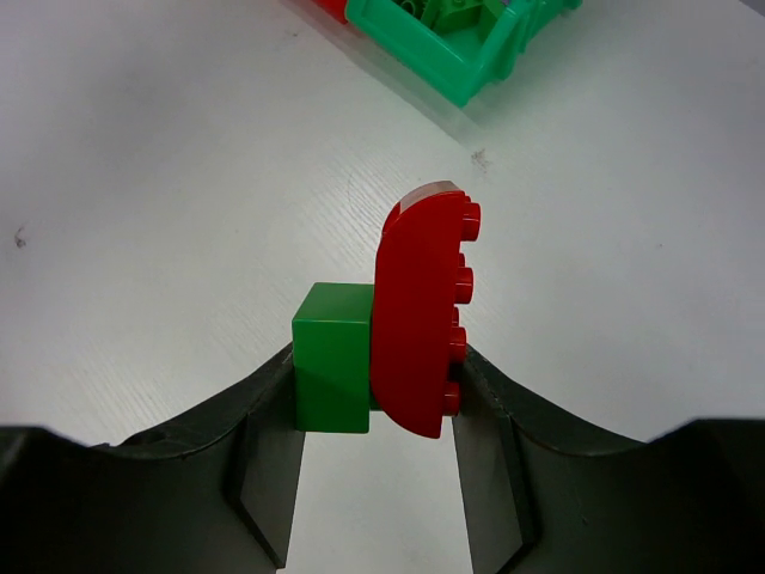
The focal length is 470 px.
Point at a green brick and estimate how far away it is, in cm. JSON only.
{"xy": [331, 359], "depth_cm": 12.0}
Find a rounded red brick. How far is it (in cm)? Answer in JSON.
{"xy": [418, 311], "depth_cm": 11.4}
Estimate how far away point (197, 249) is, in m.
0.35
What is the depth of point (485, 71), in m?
0.32
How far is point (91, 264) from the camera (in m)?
0.35
